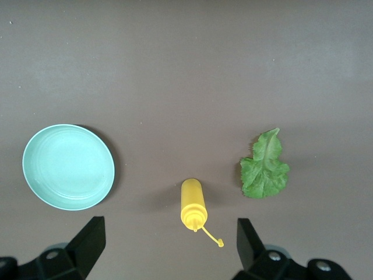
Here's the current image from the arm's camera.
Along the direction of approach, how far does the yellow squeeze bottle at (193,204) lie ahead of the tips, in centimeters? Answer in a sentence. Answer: The fingertips would draw even with the yellow squeeze bottle at (193,204) after a forward move of 22.0 cm.
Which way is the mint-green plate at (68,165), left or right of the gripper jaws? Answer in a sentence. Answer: To grasp the mint-green plate at (68,165), the jaws have to slide left.
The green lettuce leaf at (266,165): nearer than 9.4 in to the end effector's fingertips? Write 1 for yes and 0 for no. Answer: 0
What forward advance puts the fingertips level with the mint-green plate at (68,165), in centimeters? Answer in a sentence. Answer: Along the gripper's pointing direction, the mint-green plate at (68,165) lies ahead of the fingertips by 34.7 cm.
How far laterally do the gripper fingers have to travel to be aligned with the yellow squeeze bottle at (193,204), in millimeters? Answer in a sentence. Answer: The horizontal offset in the image from the tool tip to the yellow squeeze bottle at (193,204) is 23 mm right.
